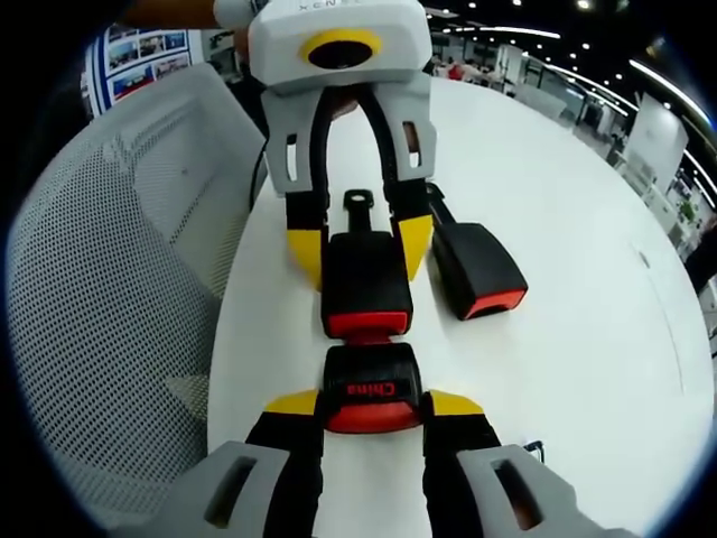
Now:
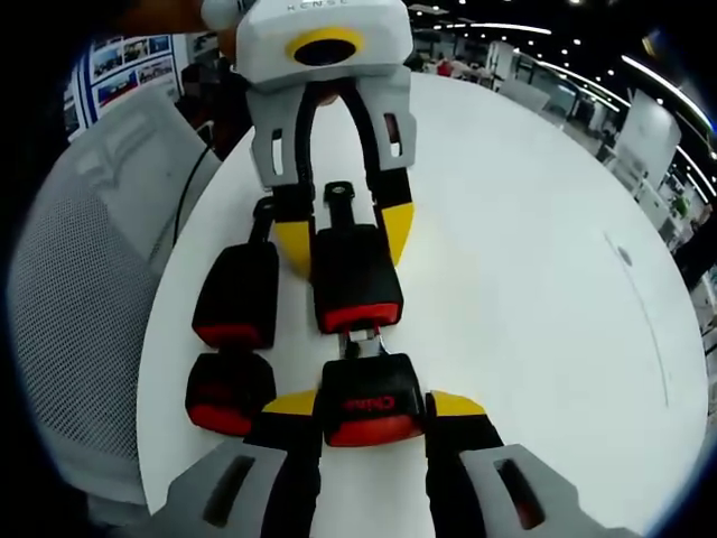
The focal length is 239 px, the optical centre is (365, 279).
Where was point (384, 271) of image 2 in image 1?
moved
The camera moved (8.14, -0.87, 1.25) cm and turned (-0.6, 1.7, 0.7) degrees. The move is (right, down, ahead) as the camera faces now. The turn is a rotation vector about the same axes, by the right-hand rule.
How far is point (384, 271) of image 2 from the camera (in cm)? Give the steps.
In image 1: it moved, so can't triangulate
Depth by eye ≈ 14.9 cm
